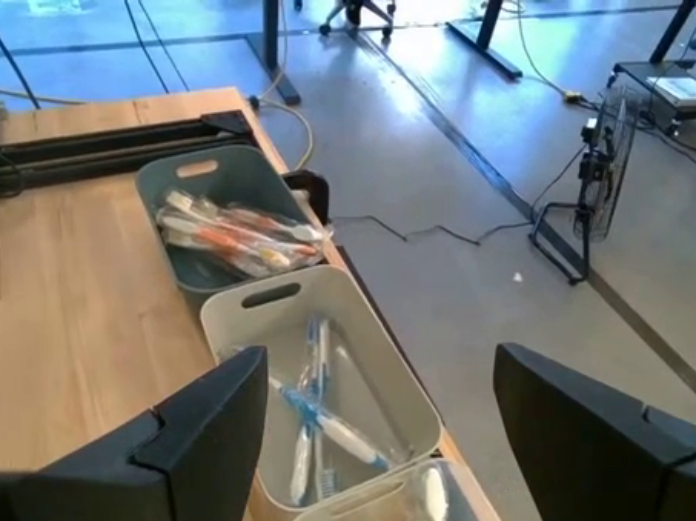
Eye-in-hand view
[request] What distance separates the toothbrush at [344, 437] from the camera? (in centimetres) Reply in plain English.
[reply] Along the camera's viewing axis, the toothbrush at [344, 437] is 39 cm out.
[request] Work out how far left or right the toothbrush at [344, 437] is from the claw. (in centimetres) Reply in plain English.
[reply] The left/right gap between the gripper fingers and the toothbrush at [344, 437] measures 1 cm left.
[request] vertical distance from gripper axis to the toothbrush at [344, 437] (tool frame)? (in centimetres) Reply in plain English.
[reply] To bring the jaws onto the toothbrush at [344, 437] vertically in the wrist view, the gripper should travel 20 cm down.
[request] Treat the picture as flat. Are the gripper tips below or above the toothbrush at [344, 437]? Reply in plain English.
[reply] The gripper tips appear above the toothbrush at [344, 437] in the picture.
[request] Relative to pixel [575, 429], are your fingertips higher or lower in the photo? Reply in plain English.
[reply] In the photo, the fingertips appear higher than pixel [575, 429].
